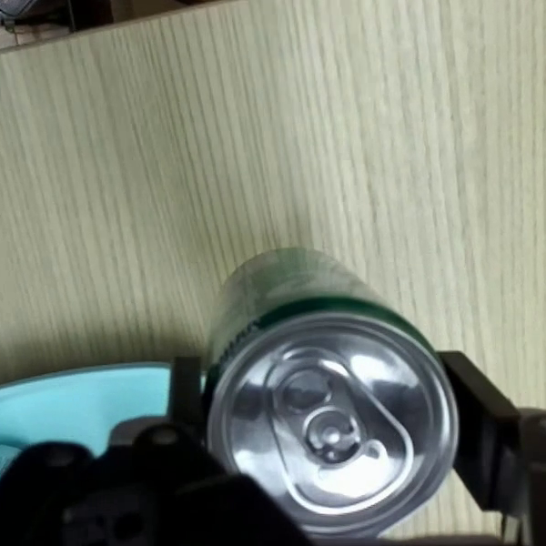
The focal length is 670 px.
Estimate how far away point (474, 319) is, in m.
0.302
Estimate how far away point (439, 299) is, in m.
0.300
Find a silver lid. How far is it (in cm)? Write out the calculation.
Location: (333, 408)
Opposite edges: (248, 344), (433, 493)
Size in the image = √((433 - 248)² + (493 - 344)²) = 238 px
Physical size ≈ 5.3 cm
Distance = focal length · physical size / size in the image = 670 · 5.3 / 238 = 14.9 cm
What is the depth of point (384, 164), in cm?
28.2
